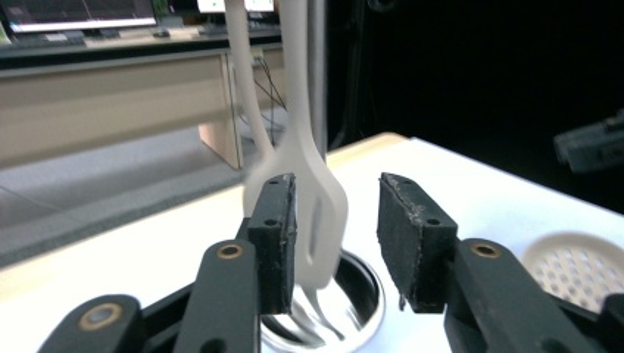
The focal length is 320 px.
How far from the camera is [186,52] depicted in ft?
3.273

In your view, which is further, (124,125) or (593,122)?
(124,125)

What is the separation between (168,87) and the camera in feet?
4.666

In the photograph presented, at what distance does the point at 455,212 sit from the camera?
0.458 metres

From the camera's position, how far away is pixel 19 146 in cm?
117.1

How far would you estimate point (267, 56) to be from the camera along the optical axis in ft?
5.392

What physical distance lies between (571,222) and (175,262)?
522 mm

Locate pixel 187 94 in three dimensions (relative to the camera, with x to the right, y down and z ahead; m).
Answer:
(-0.581, -0.384, 1.490)

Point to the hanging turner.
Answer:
[312,199]

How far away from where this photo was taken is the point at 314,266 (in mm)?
215

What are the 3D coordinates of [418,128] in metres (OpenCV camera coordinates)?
(0.470, -0.212, 1.403)

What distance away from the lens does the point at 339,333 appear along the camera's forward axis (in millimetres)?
291

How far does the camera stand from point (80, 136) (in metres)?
1.280

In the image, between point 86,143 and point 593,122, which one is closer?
point 593,122

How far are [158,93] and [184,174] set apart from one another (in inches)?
19.75

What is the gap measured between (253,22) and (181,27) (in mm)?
391

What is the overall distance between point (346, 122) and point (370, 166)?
1030 millimetres

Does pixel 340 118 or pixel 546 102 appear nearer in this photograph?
pixel 546 102
